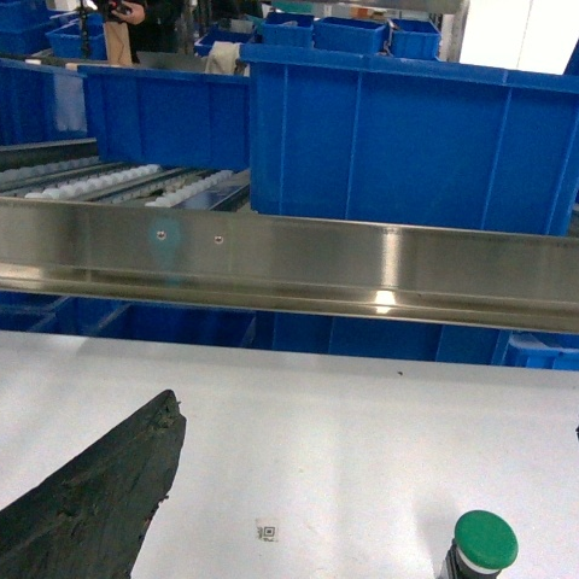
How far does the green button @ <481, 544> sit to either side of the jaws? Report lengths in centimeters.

Right 7.3 centimeters

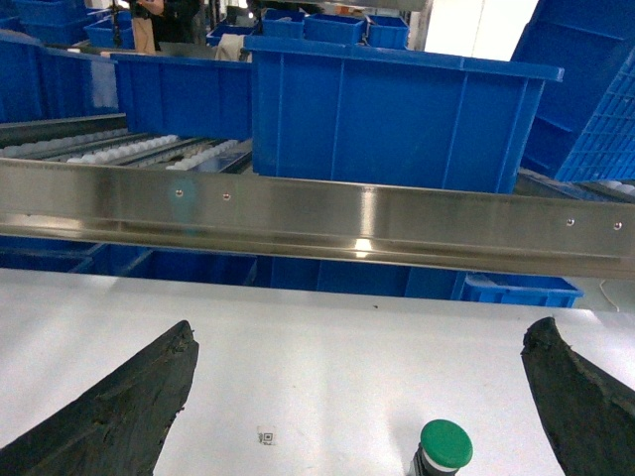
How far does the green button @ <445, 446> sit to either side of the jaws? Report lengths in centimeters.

Right 7.6 centimeters

